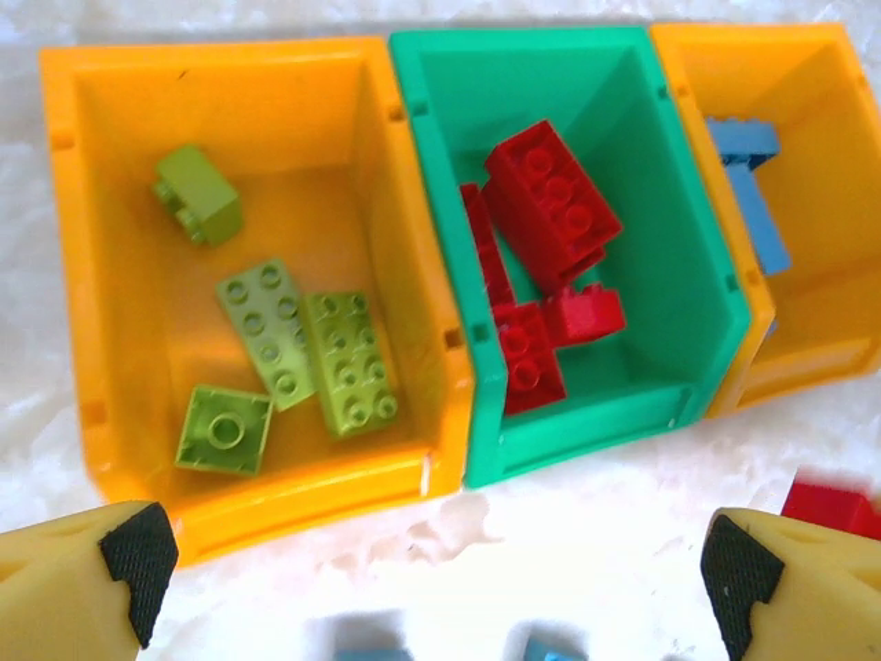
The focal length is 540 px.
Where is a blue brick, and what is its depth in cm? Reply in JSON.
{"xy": [768, 247], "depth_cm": 28.8}
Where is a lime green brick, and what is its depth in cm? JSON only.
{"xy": [355, 395], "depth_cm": 23.3}
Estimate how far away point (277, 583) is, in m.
0.230
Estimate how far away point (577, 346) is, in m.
0.283
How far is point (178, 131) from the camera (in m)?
0.217
